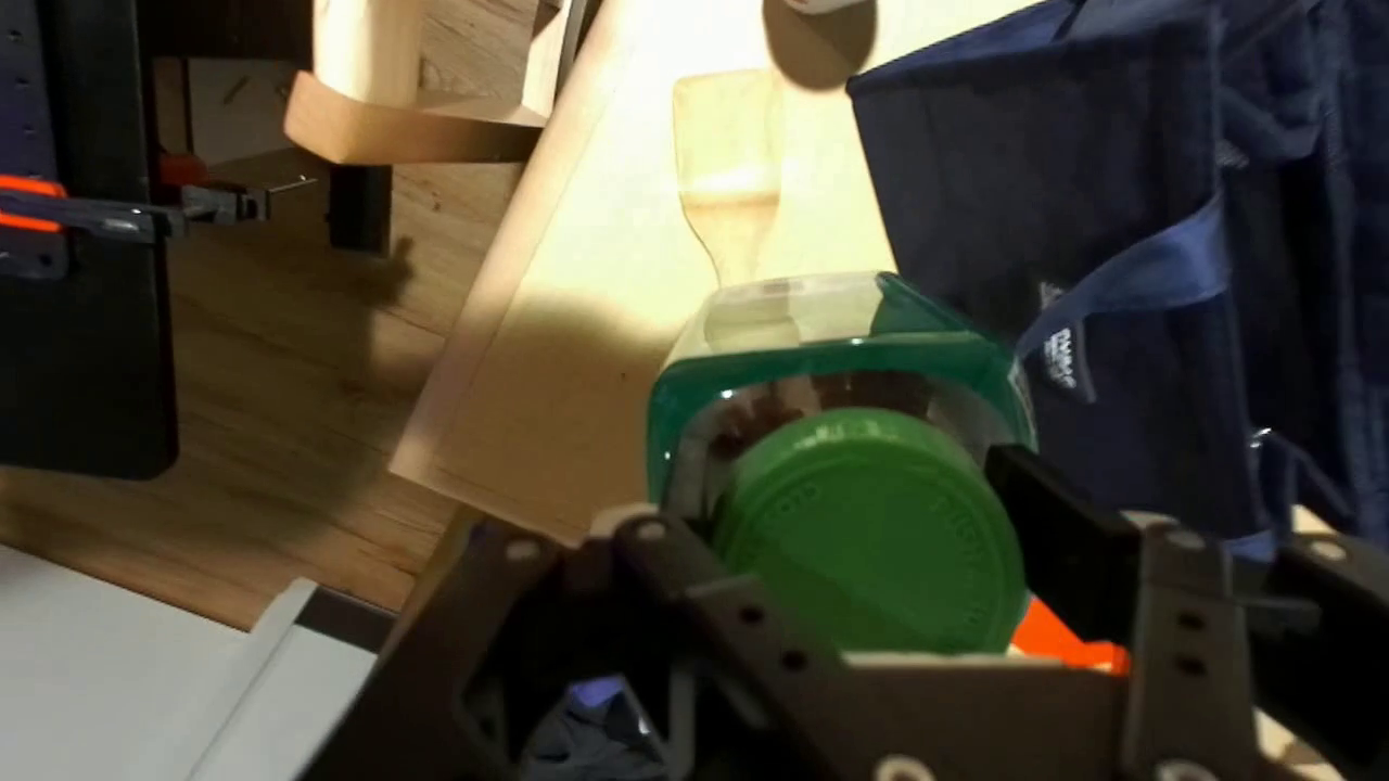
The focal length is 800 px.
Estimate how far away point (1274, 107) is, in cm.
26.0
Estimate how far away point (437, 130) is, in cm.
43.6
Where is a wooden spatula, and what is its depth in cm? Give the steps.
Pixel: (725, 101)
Edges: (680, 181), (781, 175)
Size in pixels = sqrt((781 - 680)^2 + (181 - 175)^2) = 101 px
True size: about 5.9 cm
Depth = focal length * true size / size in pixels = 800 * 5.9 / 101 = 46.7 cm
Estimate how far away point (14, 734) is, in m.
1.117
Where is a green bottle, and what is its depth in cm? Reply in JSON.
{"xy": [880, 554], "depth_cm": 14.3}
